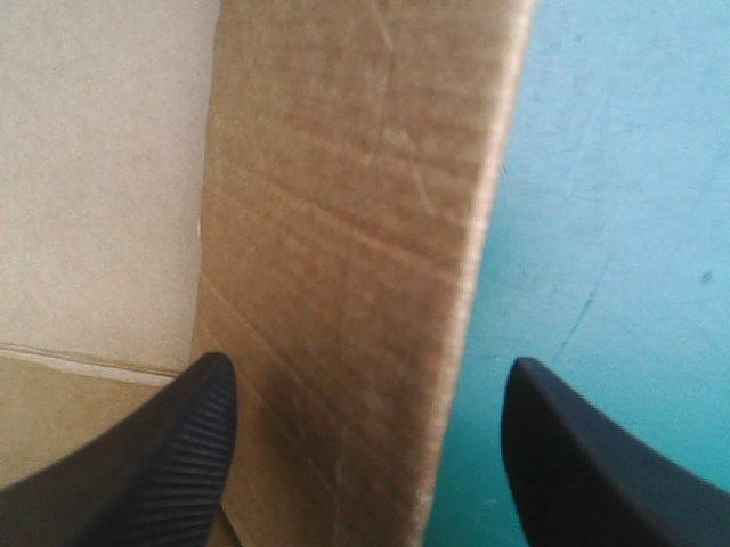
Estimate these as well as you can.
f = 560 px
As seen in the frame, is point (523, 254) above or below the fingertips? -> Point (523, 254) appears above the fingertips in the frame.
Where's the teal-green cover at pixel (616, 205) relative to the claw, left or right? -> Should be right.
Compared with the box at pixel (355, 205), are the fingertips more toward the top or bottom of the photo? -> The fingertips are nearer the bottom of the photo than the box at pixel (355, 205).
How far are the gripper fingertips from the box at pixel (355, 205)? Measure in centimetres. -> Approximately 4.5 cm.
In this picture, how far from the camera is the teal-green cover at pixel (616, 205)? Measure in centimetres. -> 17.6 cm.
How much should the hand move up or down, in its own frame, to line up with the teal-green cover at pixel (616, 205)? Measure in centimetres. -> Move 2.3 cm up.
